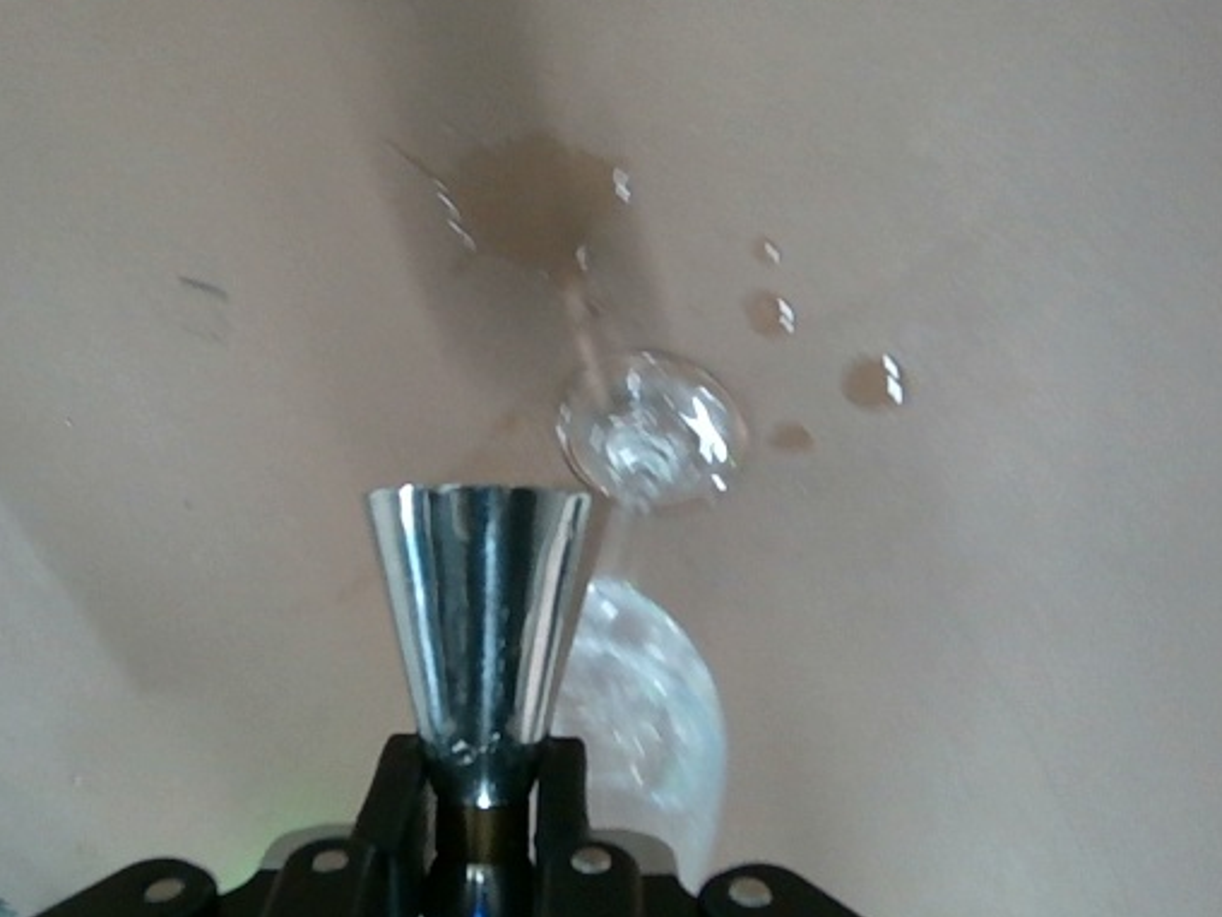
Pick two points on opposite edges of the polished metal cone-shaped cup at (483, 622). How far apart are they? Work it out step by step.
Actual span ≈ 4.9 cm
Edge pixels: (483, 487), (483, 807)
Span in the image = 807 - 487 = 320 px
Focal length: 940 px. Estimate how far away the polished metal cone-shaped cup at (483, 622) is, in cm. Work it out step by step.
Depth = focal length × actual span / span in the image = 940 × 4.9 / 320 = 14.4 cm
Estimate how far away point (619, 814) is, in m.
0.258
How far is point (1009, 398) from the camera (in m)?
0.303
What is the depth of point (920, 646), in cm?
37.7
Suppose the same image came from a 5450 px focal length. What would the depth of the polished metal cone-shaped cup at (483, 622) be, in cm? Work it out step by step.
Depth = focal length × actual span / span in the image = 5450 × 4.9 / 320 = 83.5 cm
